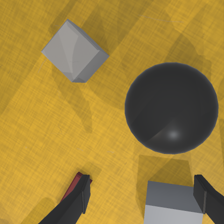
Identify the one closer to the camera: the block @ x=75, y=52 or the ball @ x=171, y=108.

the ball

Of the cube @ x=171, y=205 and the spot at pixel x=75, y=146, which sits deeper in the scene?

the spot at pixel x=75, y=146

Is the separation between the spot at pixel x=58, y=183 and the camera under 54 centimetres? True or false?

true

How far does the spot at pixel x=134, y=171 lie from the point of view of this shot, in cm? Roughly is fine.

20 centimetres

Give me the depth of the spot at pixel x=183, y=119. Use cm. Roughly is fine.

12 centimetres

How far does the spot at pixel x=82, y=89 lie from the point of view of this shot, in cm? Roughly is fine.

20 centimetres

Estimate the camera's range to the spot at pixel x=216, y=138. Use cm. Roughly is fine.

18 centimetres

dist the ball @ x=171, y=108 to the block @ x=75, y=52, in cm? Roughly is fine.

9 centimetres

